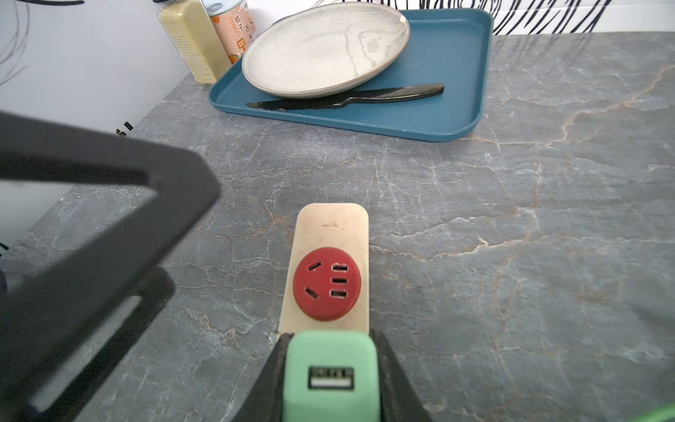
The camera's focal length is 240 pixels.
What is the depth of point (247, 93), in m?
0.299
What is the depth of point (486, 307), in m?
0.136
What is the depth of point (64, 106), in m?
0.299
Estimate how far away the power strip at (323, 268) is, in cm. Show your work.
Real size ~ 4.6 cm
Opposite edges: (288, 268), (368, 268)
Size in the image = 368 - 288 = 80 px
Depth = focal length * real size / size in the image = 240 * 4.6 / 80 = 13.8 cm
